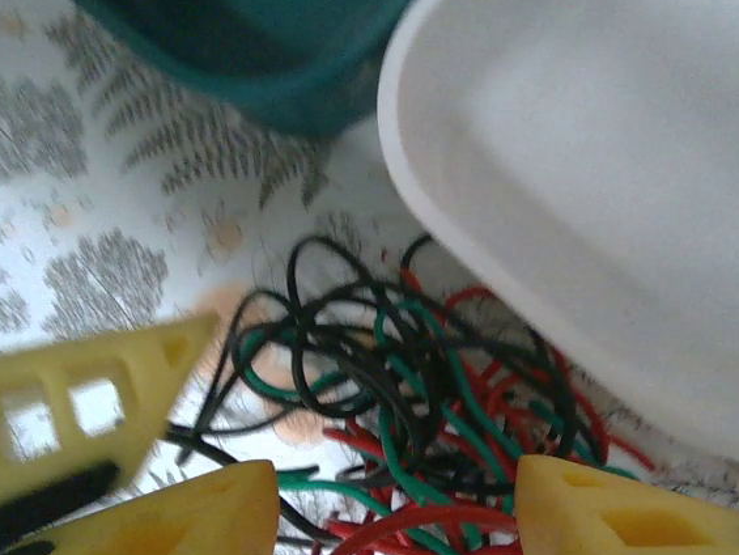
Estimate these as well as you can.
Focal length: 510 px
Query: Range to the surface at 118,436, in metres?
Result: 0.080 m
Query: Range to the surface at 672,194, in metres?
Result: 0.186 m
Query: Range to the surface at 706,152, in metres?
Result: 0.185 m
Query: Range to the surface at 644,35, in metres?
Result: 0.194 m
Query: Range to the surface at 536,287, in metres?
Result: 0.191 m
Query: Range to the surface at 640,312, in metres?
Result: 0.183 m
